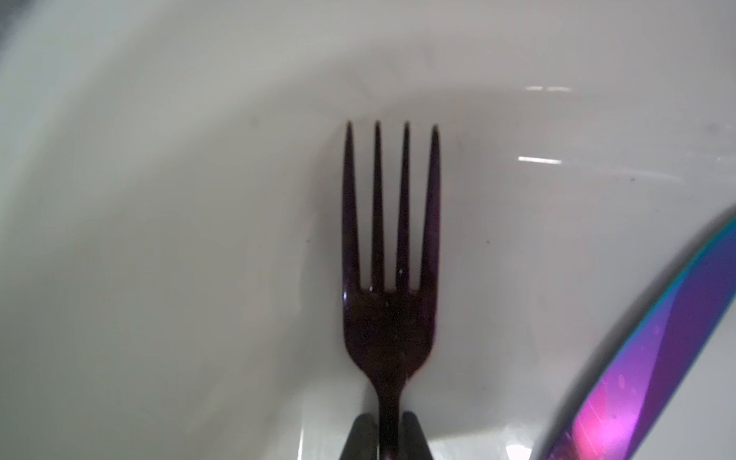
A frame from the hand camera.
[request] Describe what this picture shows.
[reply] A dark fork lies on a glossy white surface, with the gripper's dark tips at its handle and a shiny purple and blue object at the right edge.
[request] What's the spatial distance between the spot at pixel column 661, row 186 and the fork at column 391, row 330? A rough figure will do.
[reply] 7 cm.
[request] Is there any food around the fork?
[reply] No, there is no food around the fork.
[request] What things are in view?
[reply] Fork, gripper tips, shiny purple-blue object, glossy white surface
